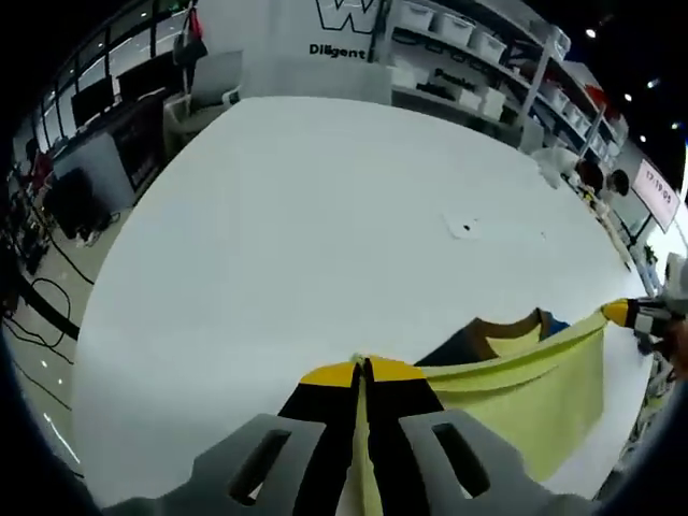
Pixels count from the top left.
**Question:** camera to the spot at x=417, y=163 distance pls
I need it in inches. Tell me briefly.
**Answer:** It's roughly 14.8 in from the lens.

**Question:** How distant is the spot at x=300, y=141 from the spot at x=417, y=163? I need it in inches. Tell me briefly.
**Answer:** Estimated: 8.5 in.

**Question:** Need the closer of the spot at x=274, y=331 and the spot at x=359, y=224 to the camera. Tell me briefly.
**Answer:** Should be the spot at x=274, y=331.

